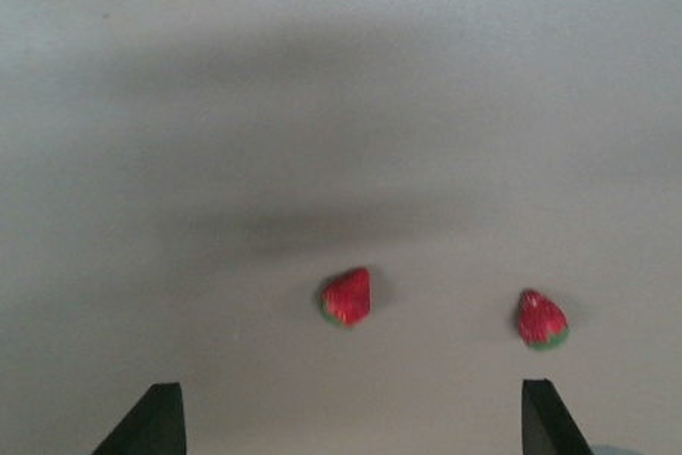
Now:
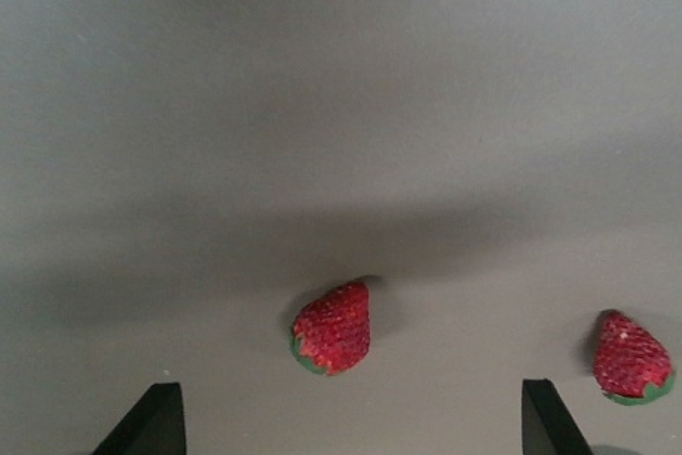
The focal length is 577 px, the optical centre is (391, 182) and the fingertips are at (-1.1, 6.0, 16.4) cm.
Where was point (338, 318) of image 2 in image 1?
[349, 288]
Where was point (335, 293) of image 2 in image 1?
[347, 274]
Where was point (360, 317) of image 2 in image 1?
[364, 289]
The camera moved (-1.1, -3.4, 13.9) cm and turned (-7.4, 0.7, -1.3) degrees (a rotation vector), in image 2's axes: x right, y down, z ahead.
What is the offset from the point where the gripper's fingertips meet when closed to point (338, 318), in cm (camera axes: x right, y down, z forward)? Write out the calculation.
Same point in image 1: (349, 288)
Lens distortion: small
With the camera's turn undone = (349, 288) rotated by (7.4, -0.7, 1.3) degrees = (341, 211)
Disparity in y = 211 - 318 = -107 px
Pixels from centre = 211 - 182 = 29 px
Depth = (focal length * move down - pixels from centre * move ahead) / disparity = (577 * (-3.4) - 29 * 13.9) / (-107) = (-1961.8 - 403.1) / (-107) = -2364.9 / (-107) = 22.1 cm
Right of the camera = (x - centre x) * depth / focal length = (338 - 391) * 22.1 / 577 = -2.0 cm
Down from the camera = (y - centre y) * depth / focal length = (318 - 182) * 22.1 / 577 = 5.2 cm
Offset = (right, down, depth) - fingertips = (-2.0, 5.2, 22.1) - (-1.1, 6.0, 16.4) = (-0.9, -0.8, 5.7) cm
Between the fingers? no
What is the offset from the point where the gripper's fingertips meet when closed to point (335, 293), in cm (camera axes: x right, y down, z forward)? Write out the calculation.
Same point in image 1: (347, 274)
Lens distortion: small
With the camera's turn undone = (347, 274) rotated by (7.4, -0.7, 1.3) degrees = (339, 198)
Disparity in y = 198 - 293 = -95 px
Pixels from centre = 198 - 182 = 16 px
Depth = (focal length * move down - pixels from centre * move ahead) / disparity = (577 * (-3.4) - 16 * 13.9) / (-95) = (-1961.8 - 222.4) / (-95) = -2184.2 / (-95) = 23.0 cm
Right of the camera = (x - centre x) * depth / focal length = (335 - 391) * 23.0 / 577 = -2.2 cm
Down from the camera = (y - centre y) * depth / focal length = (293 - 182) * 23.0 / 577 = 4.4 cm
Offset = (right, down, depth) - fingertips = (-2.2, 4.4, 23.0) - (-1.1, 6.0, 16.4) = (-1.1, -1.6, 6.6) cm
Between the fingers? no
